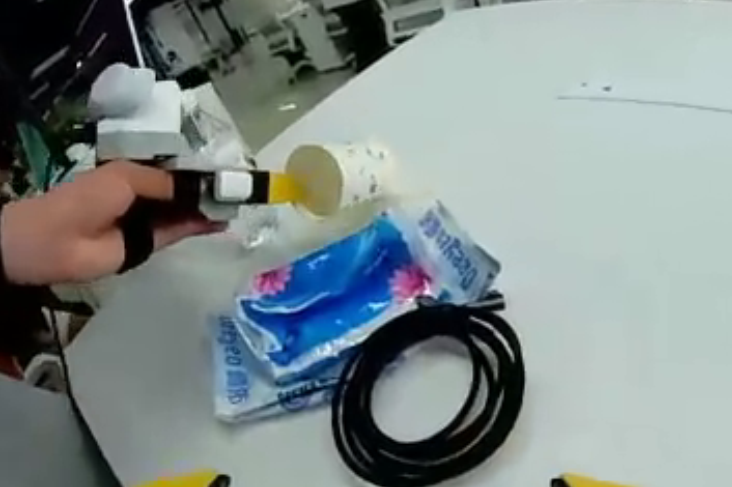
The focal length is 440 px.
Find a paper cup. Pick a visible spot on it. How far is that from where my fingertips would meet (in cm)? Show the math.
Where the fingertips would meet: pixel (414, 449), depth ≈ 12.8 cm
Paper cup: pixel (341, 175), depth ≈ 33.5 cm
Ahead = object depth - fingertip depth = 33.5 - 12.8 = 20.7 cm
Right of the fingertips ≈ -4.0 cm
Down from the fingertips ≈ -13.0 cm
Distance = √(ahead² + right² + down²) = √(20.7² + (-4.0)² + (-13.0)²) = 24.8 cm
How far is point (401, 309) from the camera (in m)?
0.287
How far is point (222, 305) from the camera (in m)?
0.397
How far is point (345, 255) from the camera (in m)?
0.323
